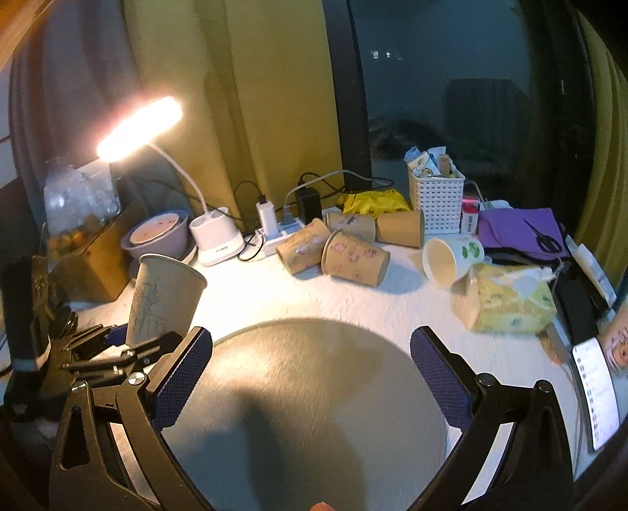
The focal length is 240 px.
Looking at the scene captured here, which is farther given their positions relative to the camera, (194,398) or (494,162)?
(494,162)

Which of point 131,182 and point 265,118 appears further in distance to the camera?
point 131,182

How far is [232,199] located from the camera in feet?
1.537

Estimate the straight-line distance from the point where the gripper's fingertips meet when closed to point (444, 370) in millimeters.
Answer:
74

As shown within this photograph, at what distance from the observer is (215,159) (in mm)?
407

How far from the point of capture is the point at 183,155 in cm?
39.0

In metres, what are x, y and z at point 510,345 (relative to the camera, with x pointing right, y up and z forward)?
(0.244, -0.107, 0.206)

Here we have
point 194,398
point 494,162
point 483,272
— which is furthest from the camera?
point 494,162

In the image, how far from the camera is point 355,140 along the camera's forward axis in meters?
0.458

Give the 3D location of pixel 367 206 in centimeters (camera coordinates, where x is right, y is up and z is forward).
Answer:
(10.7, 9.5, 43.8)

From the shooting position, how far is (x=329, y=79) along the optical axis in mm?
334

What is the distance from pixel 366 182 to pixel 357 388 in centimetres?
40.4

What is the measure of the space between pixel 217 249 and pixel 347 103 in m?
0.402

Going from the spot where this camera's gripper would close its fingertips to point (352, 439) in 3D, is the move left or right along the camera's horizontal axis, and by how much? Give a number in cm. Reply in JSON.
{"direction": "right", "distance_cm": 3.7}

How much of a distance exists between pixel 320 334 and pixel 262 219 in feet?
0.815

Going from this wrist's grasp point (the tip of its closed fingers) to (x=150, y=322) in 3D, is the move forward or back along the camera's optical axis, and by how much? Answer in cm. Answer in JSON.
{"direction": "forward", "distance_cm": 2.5}

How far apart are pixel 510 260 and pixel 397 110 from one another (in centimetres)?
39.7

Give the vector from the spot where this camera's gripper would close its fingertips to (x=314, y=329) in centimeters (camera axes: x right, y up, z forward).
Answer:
(0.3, -5.4, 16.7)

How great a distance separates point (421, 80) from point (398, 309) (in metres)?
0.528

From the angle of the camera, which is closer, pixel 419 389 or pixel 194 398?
pixel 419 389

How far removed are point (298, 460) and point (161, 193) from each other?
21.73 inches

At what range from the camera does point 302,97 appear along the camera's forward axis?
357 millimetres

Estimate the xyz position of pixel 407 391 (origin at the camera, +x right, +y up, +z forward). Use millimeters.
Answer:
(98, -135, 204)

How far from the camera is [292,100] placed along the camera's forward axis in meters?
0.359

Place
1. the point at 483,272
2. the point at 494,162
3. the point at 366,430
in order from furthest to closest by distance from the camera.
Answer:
1. the point at 494,162
2. the point at 483,272
3. the point at 366,430

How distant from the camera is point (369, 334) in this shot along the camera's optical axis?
0.898ft

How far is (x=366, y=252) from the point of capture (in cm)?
32.2
